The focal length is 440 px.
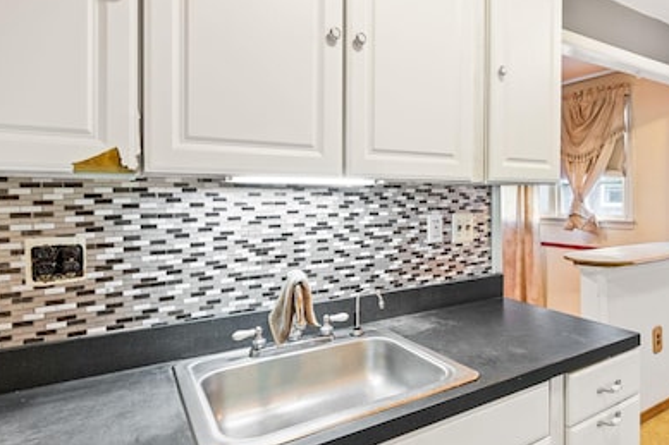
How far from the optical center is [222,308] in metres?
1.34

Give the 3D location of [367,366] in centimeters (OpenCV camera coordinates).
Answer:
(11, 44, 138)

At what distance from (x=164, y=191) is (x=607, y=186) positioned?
3.79 m

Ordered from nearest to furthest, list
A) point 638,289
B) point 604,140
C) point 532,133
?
point 532,133 < point 638,289 < point 604,140

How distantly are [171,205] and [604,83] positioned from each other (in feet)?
12.5

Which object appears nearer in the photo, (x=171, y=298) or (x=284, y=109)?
(x=284, y=109)

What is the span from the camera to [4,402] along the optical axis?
1.10m

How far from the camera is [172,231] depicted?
127 cm

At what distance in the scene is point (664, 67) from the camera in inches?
90.0

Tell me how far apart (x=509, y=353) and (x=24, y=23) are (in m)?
1.28

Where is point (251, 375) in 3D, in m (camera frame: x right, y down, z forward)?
(-0.20, 0.40, 1.25)

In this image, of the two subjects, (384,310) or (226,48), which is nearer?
(226,48)

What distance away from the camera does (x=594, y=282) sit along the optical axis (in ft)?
6.94

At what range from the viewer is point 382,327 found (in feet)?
4.75

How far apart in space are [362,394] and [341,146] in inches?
28.7

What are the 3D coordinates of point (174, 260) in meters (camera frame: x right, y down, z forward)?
(-0.40, 0.09, 1.28)

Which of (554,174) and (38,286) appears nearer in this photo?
(38,286)

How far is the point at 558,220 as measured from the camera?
4188 millimetres

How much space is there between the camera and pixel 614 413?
1199 millimetres

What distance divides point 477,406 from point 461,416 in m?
0.04

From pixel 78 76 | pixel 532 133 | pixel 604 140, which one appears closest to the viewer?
pixel 78 76

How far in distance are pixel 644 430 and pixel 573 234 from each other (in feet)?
6.82

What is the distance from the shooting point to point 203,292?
1.31 meters
